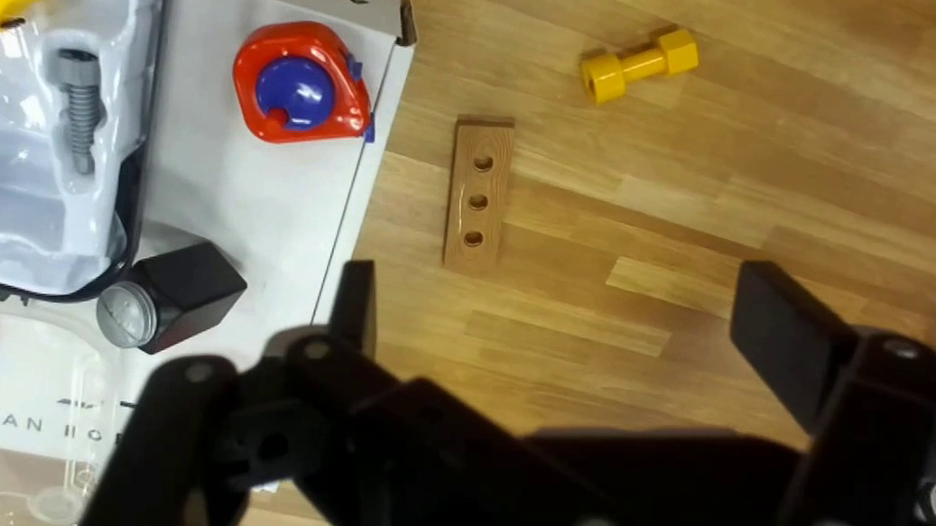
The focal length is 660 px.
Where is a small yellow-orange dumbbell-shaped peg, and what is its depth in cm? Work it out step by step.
Pixel: (673, 58)
Edges: (585, 83), (696, 48)
Size in pixels = sqrt((696 - 585)**2 + (83 - 48)**2) = 116 px
Physical size ~ 7.2 cm
Depth = focal length * physical size / size in pixels = 660 * 7.2 / 116 = 41.0 cm
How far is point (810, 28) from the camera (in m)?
0.444
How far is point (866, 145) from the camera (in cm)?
48.8
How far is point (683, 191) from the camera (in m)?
0.498
